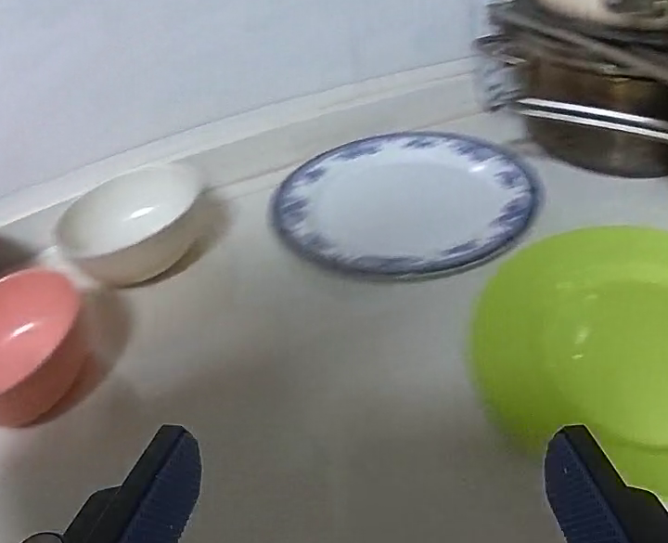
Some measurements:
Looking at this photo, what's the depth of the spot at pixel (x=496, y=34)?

51.8 cm

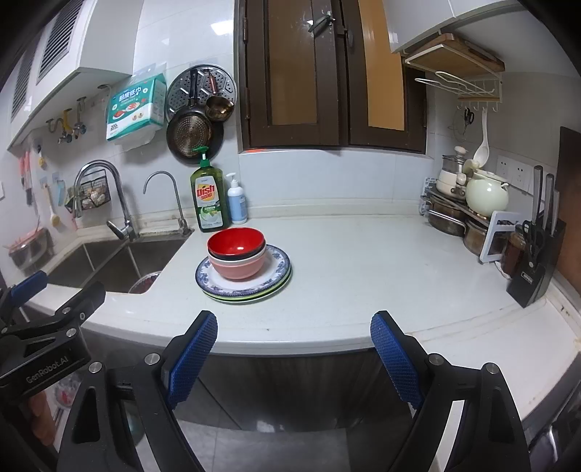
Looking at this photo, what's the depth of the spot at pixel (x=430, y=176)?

75.6 cm

